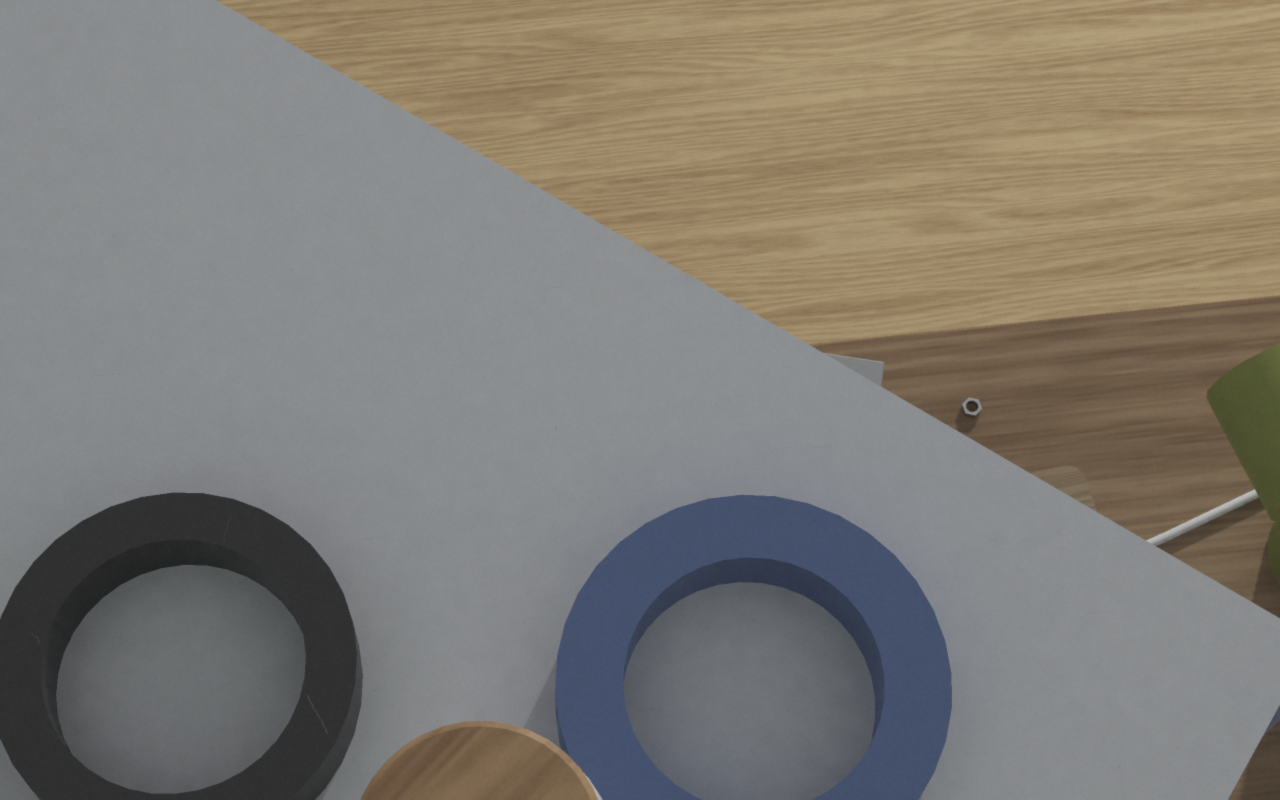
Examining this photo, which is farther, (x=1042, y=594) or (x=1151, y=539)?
(x=1151, y=539)

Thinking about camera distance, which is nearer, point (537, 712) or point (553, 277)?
point (537, 712)

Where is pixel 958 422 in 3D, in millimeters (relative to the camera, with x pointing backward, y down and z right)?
(-1408, 12, 175)

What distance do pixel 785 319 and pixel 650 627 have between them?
1482mm

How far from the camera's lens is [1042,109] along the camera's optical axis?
232.6 cm

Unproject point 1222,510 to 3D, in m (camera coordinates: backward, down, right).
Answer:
(-1.387, 0.060, 0.316)

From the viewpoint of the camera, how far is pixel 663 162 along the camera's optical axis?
2.296m

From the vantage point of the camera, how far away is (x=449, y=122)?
230.4cm

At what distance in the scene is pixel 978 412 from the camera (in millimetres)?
1406

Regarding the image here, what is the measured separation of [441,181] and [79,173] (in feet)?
0.381

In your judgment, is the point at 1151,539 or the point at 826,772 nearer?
the point at 826,772

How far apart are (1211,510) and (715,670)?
683mm

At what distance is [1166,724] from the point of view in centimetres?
76.6

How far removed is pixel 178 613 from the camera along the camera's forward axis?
0.770m

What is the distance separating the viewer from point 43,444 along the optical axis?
788mm

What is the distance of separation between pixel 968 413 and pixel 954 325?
848mm

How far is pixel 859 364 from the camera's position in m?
1.207
